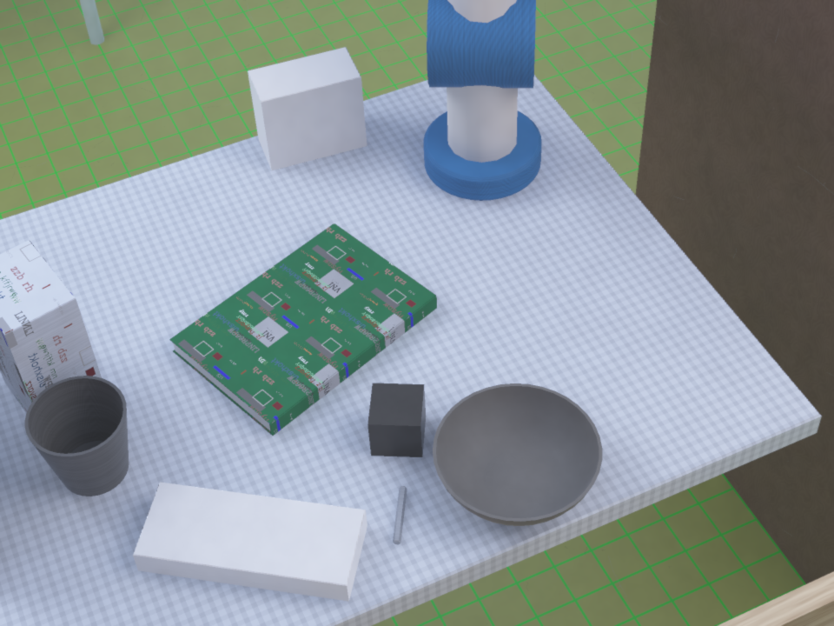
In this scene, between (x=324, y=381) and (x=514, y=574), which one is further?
(x=514, y=574)

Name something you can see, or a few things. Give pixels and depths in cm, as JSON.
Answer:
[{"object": "cube", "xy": [397, 420], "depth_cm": 125.7}]

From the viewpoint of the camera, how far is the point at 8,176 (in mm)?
2529

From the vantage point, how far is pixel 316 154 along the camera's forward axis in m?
1.558

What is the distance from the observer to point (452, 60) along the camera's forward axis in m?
1.387

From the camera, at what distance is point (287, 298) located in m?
1.400

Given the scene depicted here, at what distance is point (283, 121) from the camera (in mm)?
1509

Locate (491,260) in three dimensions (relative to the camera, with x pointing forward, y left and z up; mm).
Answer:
(1451, -77, 55)

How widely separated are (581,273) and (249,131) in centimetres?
128.3

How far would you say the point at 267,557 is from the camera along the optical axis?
1.191 metres

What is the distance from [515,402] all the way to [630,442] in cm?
11.3

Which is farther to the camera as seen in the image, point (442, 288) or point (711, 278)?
point (711, 278)

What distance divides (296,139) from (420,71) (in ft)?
3.911

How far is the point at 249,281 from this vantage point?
1.444 meters

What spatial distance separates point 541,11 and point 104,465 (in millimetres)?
1805

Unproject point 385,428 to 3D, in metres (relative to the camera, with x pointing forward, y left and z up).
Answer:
(1.257, 0.029, -0.104)

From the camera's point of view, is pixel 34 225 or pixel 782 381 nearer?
pixel 782 381

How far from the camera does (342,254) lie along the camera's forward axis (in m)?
1.438
